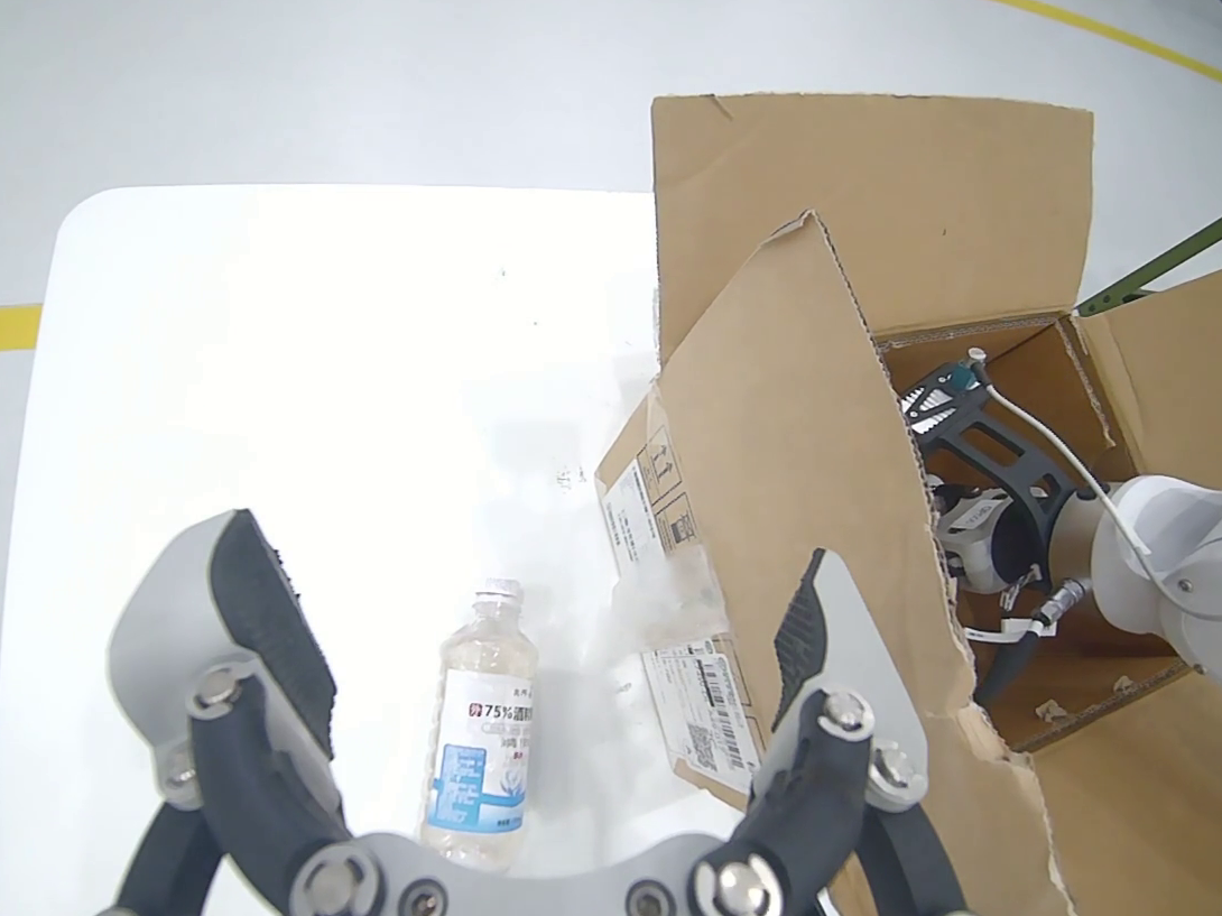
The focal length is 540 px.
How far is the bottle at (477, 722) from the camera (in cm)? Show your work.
True size: about 6.1 cm
Endpoints: (434, 718), (532, 727)
Size in the image = sqrt((532 - 434)^2 + (727 - 718)^2) = 98 px
Depth = focal length * true size / size in the image = 540 * 6.1 / 98 = 33.6 cm
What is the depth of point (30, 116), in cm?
44.6
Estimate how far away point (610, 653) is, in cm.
40.4
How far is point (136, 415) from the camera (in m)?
0.39
